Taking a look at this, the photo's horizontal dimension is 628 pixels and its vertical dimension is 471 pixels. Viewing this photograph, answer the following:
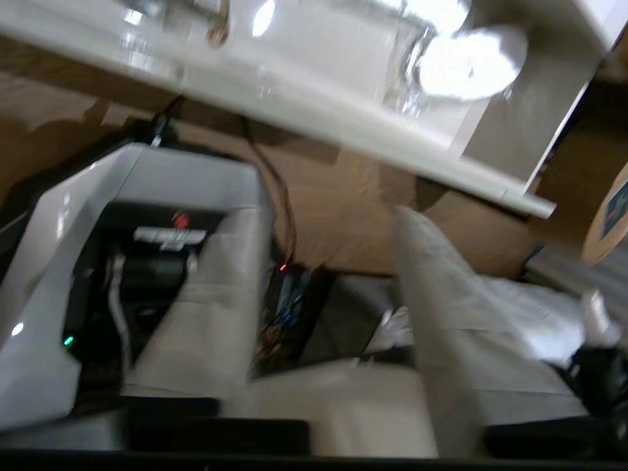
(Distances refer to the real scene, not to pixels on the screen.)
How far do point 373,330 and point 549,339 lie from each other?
683 mm

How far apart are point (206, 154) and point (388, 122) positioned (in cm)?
31.9

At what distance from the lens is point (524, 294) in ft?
5.80

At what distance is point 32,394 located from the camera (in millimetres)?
669

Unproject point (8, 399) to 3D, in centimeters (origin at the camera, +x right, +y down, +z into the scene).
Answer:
(-49.0, 26.3, 64.6)

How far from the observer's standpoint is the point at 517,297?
66.29 inches

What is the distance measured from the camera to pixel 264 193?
85.2cm

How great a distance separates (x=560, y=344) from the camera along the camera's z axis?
153.7 cm

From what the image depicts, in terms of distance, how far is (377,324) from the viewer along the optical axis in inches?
47.24

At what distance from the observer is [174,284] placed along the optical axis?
0.82 meters

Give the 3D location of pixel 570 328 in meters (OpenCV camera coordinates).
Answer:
(0.938, 0.343, 1.615)

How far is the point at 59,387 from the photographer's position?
2.293ft

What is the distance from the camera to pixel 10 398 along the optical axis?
64.6cm

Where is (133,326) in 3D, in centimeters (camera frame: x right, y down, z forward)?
(-34.0, 17.2, 77.9)
